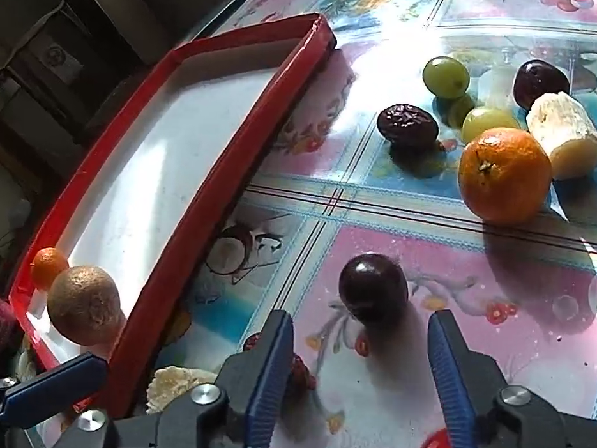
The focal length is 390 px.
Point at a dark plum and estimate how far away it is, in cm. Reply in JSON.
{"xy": [371, 282], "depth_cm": 13.3}
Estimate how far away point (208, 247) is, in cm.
20.6
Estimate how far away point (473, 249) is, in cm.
15.1
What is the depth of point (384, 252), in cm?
16.6
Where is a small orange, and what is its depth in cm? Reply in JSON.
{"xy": [502, 169], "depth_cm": 12.9}
